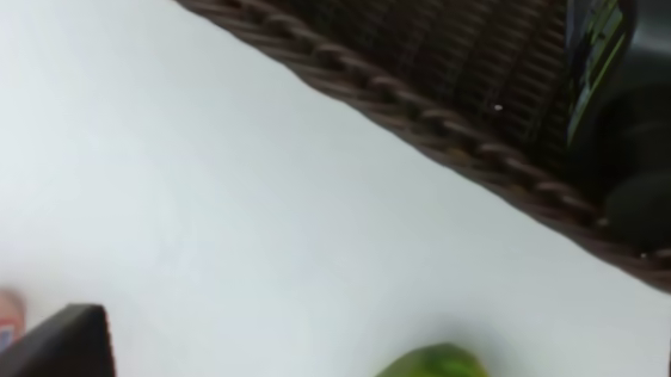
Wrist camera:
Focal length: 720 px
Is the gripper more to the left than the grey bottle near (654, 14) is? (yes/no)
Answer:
Yes
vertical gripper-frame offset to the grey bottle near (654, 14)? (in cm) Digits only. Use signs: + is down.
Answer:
-3.1
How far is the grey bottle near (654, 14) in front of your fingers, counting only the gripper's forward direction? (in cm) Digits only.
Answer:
10.6
